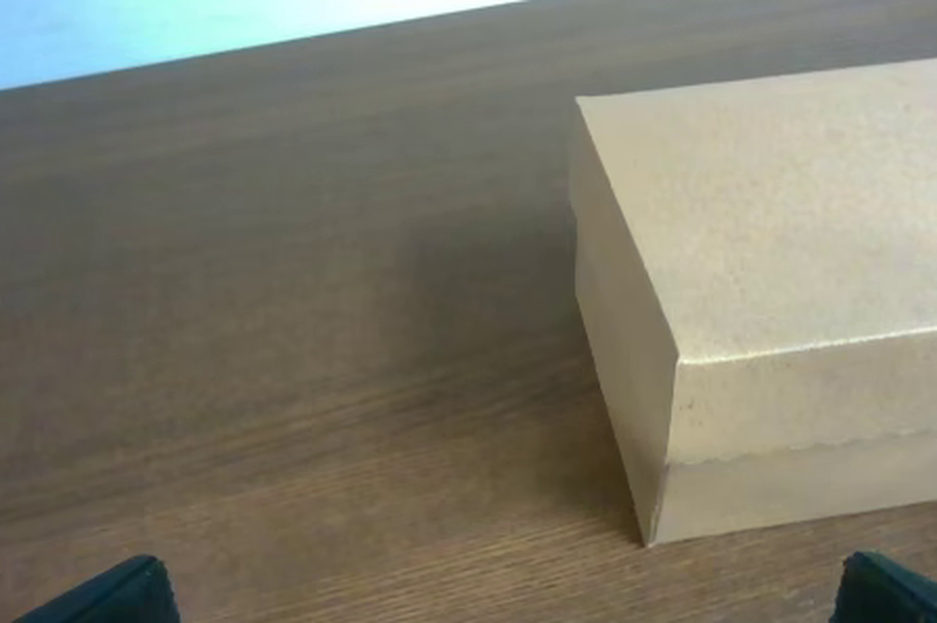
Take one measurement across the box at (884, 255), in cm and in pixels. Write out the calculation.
Physical size ≈ 15.9 cm
Edge pixels: (863, 66), (913, 503)
Size in pixels = √((913 − 863)² + (503 − 66)²) = 440 px
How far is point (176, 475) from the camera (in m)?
0.269
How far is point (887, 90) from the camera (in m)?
0.239
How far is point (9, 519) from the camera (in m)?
0.259
